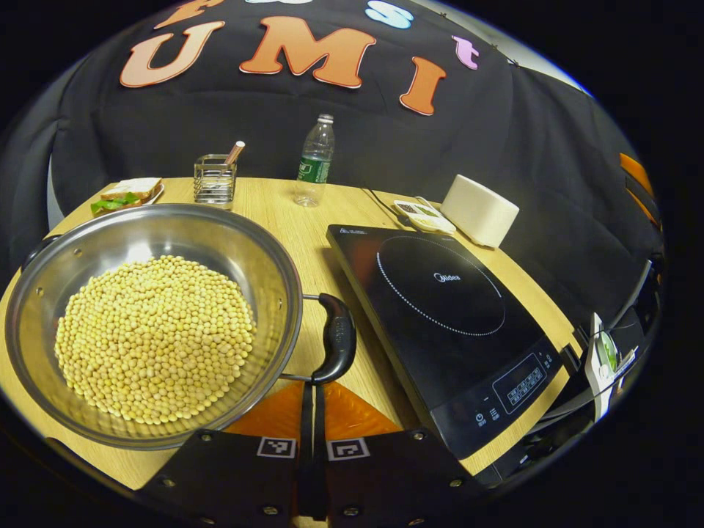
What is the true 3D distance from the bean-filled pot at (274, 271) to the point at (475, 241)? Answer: 581 mm
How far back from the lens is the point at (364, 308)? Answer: 227 mm
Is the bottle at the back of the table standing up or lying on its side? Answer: The bottle is standing upright.
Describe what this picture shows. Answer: A gripper is over a wooden table holding a metal pan of pale yellow beans, a black induction cooker, a bottle, a glass, a sandwich and a white toaster-like object, with a dark cloth with large letters behind.
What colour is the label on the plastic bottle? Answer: Green
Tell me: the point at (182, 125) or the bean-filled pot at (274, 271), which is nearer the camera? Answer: the bean-filled pot at (274, 271)
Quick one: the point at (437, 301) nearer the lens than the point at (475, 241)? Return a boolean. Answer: true
